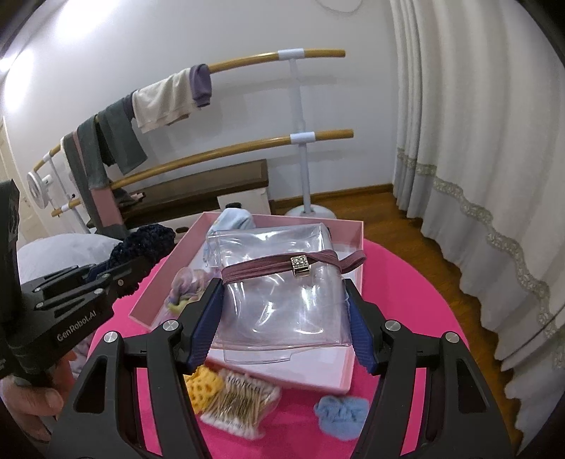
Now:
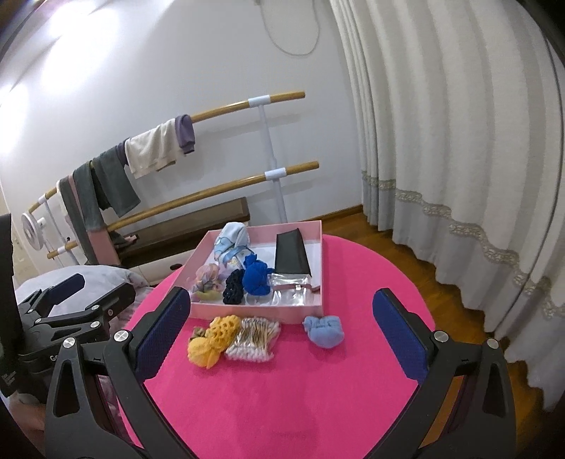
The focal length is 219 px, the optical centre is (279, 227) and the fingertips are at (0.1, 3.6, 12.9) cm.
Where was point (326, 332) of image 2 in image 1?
[345, 428]
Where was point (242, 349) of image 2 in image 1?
[222, 423]
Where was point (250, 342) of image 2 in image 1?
[234, 417]
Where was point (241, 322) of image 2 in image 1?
[225, 382]
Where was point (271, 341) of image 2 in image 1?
[265, 411]
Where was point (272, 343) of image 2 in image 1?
[266, 412]
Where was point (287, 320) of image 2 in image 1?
[293, 386]
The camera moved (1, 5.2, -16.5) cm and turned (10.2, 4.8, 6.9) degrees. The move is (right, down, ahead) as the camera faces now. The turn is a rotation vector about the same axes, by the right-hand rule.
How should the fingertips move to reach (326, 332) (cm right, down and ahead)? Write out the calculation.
Match in image 1: (345, 428)
Lens distortion: too large to triangulate
Depth by eye ≈ 26.0 cm
Right of the camera ≈ 6.1 cm
Down from the camera ≈ 13.9 cm
From the fingertips = (right, down, depth) − fingertips = (6.1, 13.9, 26.0) − (0.1, 3.6, 12.9) = (6.0, 10.3, 13.1) cm
Would the fingertips close on that exact spot? no
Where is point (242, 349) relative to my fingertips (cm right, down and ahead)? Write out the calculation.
Match in image 1: (222, 423)
Lens distortion: too large to triangulate
Depth by eye ≈ 26.8 cm
Right of the camera ≈ -5.2 cm
Down from the camera ≈ 17.1 cm
From the fingertips = (right, down, depth) − fingertips = (-5.2, 17.1, 26.8) − (0.1, 3.6, 12.9) = (-5.3, 13.5, 13.9) cm
Would the fingertips close on that exact spot? no
